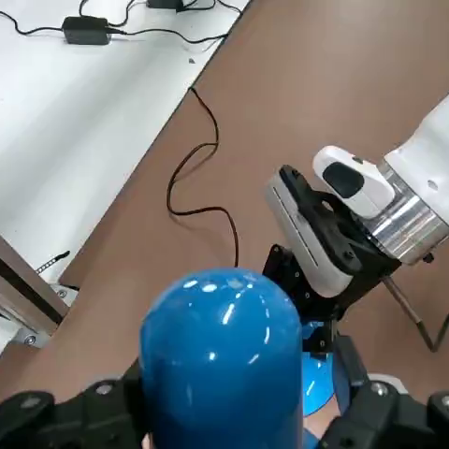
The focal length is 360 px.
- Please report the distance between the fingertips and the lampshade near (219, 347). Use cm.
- 5.4cm
